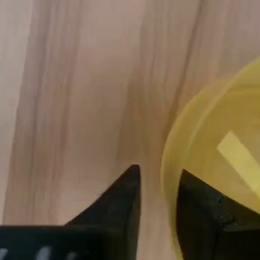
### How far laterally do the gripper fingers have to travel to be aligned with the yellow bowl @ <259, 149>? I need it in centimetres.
right by 5.9

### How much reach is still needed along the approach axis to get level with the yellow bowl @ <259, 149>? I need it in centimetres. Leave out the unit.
2.6

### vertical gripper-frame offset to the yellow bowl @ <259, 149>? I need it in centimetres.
up by 0.3

